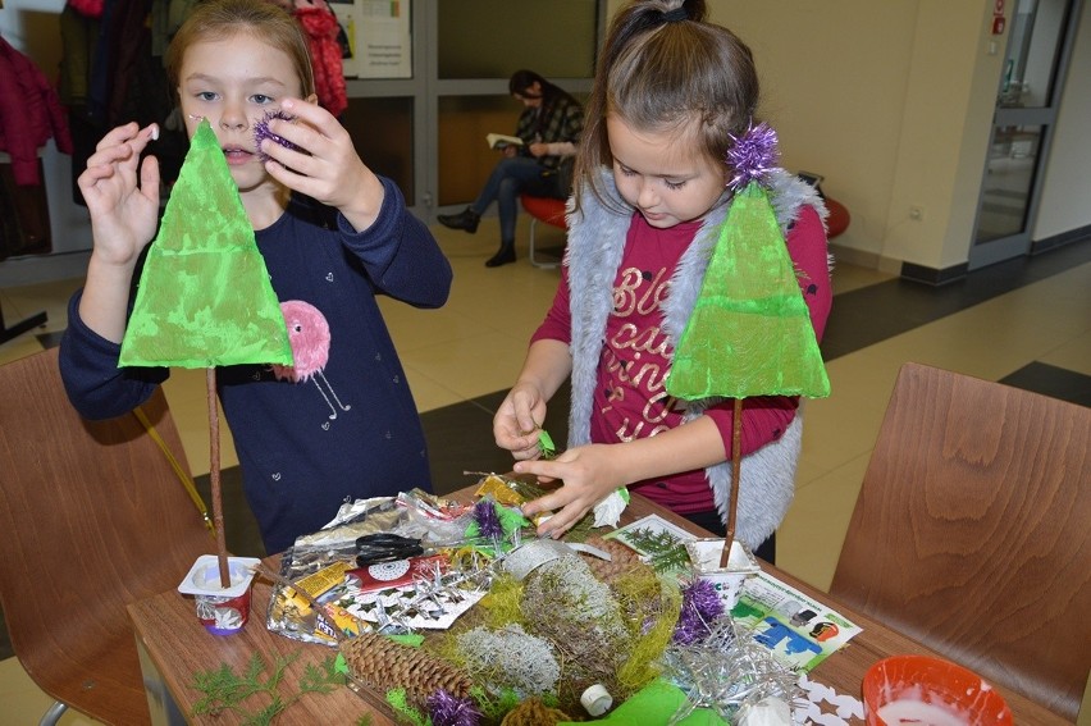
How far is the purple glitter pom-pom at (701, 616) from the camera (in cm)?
88.4
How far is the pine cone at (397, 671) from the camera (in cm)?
83.4
